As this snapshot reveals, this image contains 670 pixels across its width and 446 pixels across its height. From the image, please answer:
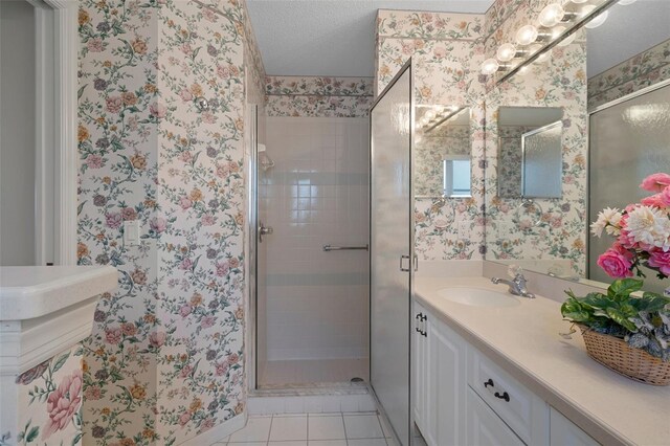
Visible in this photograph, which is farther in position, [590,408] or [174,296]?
[174,296]

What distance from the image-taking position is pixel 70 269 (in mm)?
499

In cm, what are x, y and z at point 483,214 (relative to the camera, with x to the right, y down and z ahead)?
(93, -6, 188)

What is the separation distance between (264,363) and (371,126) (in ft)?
6.77

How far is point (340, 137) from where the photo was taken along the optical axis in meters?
2.69

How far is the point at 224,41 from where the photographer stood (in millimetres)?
1594

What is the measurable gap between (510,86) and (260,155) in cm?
163

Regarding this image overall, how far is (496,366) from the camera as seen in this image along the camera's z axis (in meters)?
0.89

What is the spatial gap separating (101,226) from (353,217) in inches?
71.5

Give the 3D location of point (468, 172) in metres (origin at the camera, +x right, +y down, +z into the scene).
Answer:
(0.83, -0.32, 1.87)

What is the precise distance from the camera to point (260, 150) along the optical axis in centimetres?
203

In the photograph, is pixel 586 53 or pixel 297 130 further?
pixel 297 130

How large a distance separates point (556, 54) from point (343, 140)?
161 centimetres

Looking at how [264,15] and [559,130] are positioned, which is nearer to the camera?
[559,130]

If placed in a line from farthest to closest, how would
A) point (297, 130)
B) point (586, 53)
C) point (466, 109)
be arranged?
point (297, 130)
point (466, 109)
point (586, 53)

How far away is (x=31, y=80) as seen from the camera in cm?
128

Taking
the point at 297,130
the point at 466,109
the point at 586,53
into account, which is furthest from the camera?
the point at 297,130

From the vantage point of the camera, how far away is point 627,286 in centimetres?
72

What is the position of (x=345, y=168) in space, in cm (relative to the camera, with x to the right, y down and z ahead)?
(10, -49, 269)

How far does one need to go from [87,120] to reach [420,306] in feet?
5.88

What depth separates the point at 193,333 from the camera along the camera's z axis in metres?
1.52

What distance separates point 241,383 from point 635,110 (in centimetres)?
211

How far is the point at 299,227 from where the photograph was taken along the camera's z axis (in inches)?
105
